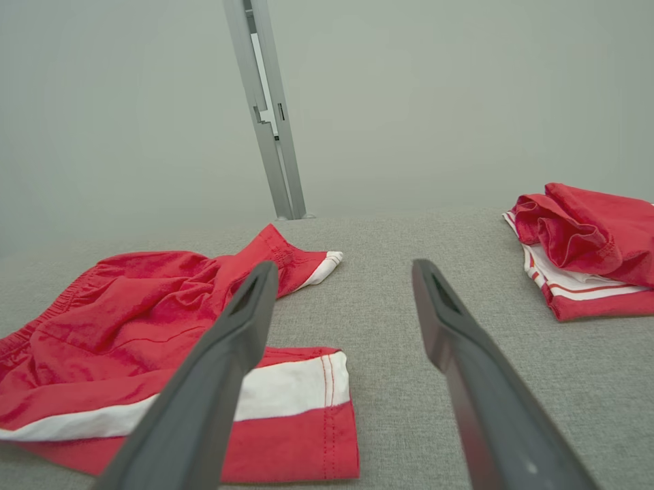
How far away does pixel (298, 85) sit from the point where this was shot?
69.5 cm, roughly.
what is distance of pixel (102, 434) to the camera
Around 21.1 cm.
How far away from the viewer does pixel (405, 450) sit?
Maybe 19.4 cm.
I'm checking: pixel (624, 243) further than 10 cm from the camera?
Yes.
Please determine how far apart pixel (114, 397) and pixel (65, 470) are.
They're about 5.7 cm apart.
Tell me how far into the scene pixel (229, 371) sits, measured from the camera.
Pixel (229, 371) sits about 7.2 cm away.
